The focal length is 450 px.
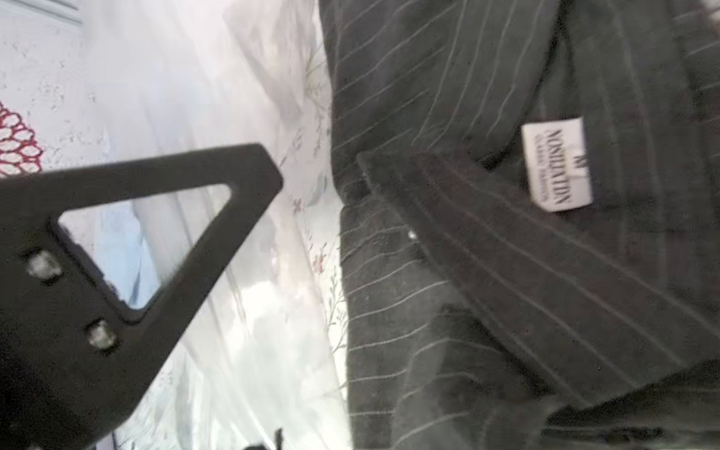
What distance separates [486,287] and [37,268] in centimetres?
11.6

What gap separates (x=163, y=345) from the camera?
142 millimetres

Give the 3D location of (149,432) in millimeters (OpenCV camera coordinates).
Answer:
(-218, 209, 542)

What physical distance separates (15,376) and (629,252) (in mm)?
161

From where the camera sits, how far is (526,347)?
11.8cm

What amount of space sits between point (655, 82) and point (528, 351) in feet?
0.306

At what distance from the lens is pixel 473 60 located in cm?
17.4

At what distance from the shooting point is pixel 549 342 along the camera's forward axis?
11.6 cm

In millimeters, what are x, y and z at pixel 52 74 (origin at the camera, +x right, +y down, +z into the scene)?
(-460, -217, 798)

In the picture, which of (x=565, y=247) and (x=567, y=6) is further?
(x=567, y=6)

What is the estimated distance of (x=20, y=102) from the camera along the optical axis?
77.0cm

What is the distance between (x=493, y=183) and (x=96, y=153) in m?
0.808

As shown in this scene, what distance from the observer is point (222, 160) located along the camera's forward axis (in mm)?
152

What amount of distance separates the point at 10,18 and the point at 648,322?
943 millimetres

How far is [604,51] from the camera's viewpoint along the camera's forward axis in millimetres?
145

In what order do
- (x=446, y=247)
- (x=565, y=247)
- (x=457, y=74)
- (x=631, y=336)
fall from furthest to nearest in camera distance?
1. (x=457, y=74)
2. (x=446, y=247)
3. (x=565, y=247)
4. (x=631, y=336)

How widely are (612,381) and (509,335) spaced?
0.029m

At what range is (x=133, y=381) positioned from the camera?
0.441 ft

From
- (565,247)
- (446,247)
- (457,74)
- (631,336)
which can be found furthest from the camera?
(457,74)

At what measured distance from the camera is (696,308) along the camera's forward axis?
103 millimetres

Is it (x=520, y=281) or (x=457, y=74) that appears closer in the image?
(x=520, y=281)

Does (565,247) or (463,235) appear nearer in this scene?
(565,247)

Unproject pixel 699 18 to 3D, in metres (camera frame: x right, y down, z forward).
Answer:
(0.113, -0.064, 0.130)
